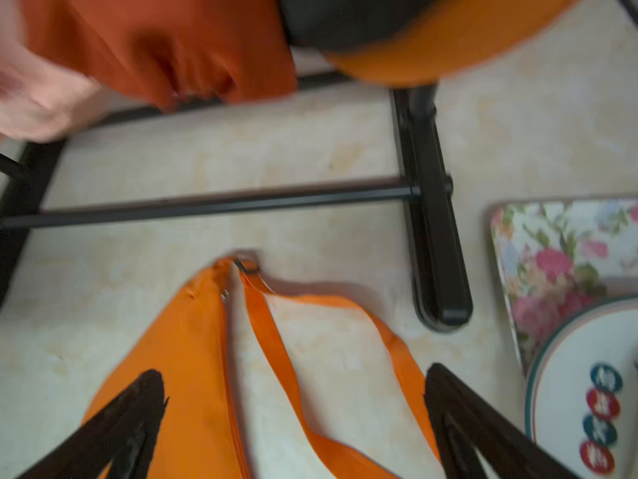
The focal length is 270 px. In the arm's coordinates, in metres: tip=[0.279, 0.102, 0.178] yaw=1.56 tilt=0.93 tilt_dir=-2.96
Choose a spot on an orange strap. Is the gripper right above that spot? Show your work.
Orange strap: at (342, 460)
Where the gripper would land: (345, 375)
Offset right in the picture: about -0.006 m
Offset up in the picture: about -0.055 m
Picture right, in the arm's axes = (cos(yaw), sin(yaw)) = (cos(1.56), sin(1.56)) = (0.011, 1.000)
Picture up, in the arm's axes = (-sin(yaw), cos(yaw)) = (-1.000, 0.011)
Move = offset right * picture right + offset up * picture up = -0.006 * (0.011, 1.000) + (-0.055) * (-1.000, 0.011) = (0.055, -0.007) m
Goal = tip + move = (0.279, 0.102) + (0.055, -0.007) = (0.334, 0.095) m
Length of the move = sqrt(0.055^2 + (-0.007)^2) = 0.055 m
Lined up (within 0.02 m)? 0.055 >= 0.02, so no
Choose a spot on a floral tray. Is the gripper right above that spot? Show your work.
Floral tray: at (584, 252)
Where the gripper would land: (345, 375)
Offset right in the picture: about 0.204 m
Offset up in the picture: about 0.089 m
Picture right, in the arm's axes = (cos(yaw), sin(yaw)) = (cos(1.56), sin(1.56)) = (0.011, 1.000)
Picture up, in the arm's axes = (-sin(yaw), cos(yaw)) = (-1.000, 0.011)
Move = offset right * picture right + offset up * picture up = 0.204 * (0.011, 1.000) + 0.089 * (-1.000, 0.011) = (-0.087, 0.205) m
Goal = tip + move = (0.279, 0.102) + (-0.087, 0.205) = (0.192, 0.307) m
Length of the move = sqrt((-0.087)^2 + 0.205^2) = 0.223 m
Lined up (within 0.02 m)? 0.223 >= 0.02, so no
